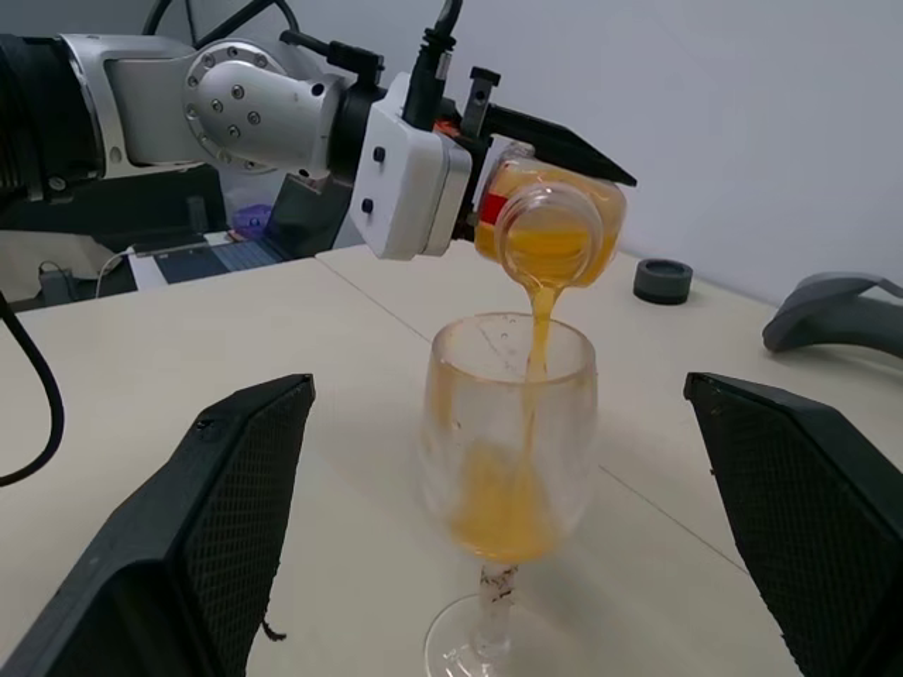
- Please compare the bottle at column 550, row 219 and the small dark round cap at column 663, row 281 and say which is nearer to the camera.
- The bottle
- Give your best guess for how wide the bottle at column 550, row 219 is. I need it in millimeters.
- 55 millimetres
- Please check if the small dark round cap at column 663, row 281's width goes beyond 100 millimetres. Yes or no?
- No
